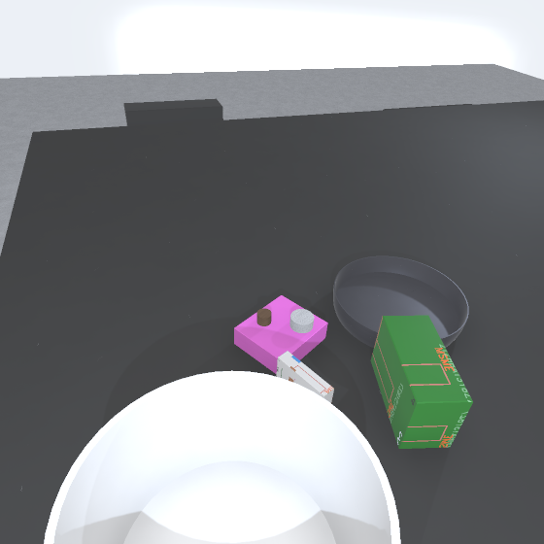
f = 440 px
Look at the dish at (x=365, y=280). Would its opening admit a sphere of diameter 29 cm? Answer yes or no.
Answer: no
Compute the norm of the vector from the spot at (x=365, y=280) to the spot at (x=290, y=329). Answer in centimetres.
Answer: 15 cm
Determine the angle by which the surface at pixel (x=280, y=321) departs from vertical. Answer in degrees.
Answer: 90°
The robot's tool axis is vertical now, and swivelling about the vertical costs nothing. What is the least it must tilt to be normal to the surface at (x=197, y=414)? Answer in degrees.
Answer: 82°
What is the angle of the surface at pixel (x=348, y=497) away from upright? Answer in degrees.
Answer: 10°
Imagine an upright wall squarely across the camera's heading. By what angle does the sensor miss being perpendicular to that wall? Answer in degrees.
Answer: 53°
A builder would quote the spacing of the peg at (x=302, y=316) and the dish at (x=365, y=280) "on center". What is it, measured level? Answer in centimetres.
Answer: 13 cm
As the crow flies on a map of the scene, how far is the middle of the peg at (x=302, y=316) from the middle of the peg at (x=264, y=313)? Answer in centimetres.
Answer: 4 cm
